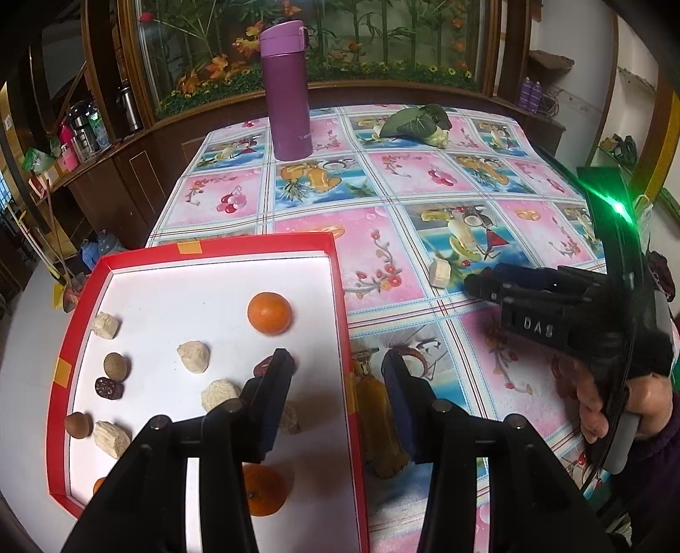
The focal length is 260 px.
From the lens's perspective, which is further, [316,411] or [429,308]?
[429,308]

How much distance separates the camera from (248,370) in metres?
0.170

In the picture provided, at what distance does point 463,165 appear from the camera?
1.187ft

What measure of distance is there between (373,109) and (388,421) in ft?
1.818

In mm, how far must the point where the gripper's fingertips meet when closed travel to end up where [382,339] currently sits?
69

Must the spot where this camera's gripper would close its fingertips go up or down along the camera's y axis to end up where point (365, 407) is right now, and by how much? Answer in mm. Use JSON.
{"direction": "down", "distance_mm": 45}

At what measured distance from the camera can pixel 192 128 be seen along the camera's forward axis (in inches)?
37.28

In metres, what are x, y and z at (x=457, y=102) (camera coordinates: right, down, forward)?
(0.626, -0.964, 1.010)

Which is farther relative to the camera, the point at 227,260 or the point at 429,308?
the point at 227,260

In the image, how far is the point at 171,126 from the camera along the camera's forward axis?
901mm

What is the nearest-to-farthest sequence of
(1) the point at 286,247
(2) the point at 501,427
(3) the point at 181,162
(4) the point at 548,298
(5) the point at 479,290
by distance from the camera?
(2) the point at 501,427 → (4) the point at 548,298 → (5) the point at 479,290 → (1) the point at 286,247 → (3) the point at 181,162

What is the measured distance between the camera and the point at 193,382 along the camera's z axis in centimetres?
16.0

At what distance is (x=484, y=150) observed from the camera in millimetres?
415

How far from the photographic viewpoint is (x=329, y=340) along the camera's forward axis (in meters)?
0.188

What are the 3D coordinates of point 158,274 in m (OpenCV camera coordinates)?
(-0.181, -0.014, 0.220)

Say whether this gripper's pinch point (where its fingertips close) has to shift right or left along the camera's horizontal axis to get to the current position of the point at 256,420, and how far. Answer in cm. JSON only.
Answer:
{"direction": "left", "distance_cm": 2.6}

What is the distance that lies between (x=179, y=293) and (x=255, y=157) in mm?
287

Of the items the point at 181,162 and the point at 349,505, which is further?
the point at 181,162

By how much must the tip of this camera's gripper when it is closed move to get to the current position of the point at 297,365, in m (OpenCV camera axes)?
(-0.028, 0.019, 0.044)

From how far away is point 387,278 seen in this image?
225mm

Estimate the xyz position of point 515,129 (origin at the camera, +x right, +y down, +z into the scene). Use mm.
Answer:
(451, -401, 459)

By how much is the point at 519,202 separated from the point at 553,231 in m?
0.069

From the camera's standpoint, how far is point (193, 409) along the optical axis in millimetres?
148

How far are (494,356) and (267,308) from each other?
175 mm

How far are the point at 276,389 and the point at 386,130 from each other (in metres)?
0.456

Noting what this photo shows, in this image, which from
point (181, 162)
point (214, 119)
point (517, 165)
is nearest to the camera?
point (517, 165)

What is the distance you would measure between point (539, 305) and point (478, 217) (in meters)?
0.196
